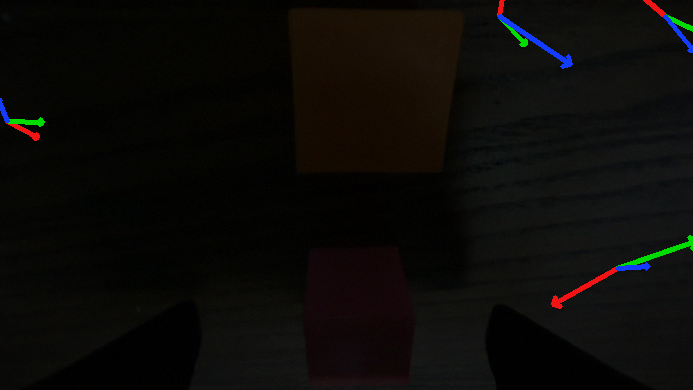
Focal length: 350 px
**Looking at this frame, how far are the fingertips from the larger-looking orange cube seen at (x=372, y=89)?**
6.6cm

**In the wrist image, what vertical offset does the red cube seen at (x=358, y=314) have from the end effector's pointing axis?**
up 1.7cm

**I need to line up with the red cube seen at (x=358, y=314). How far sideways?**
right 0.5cm

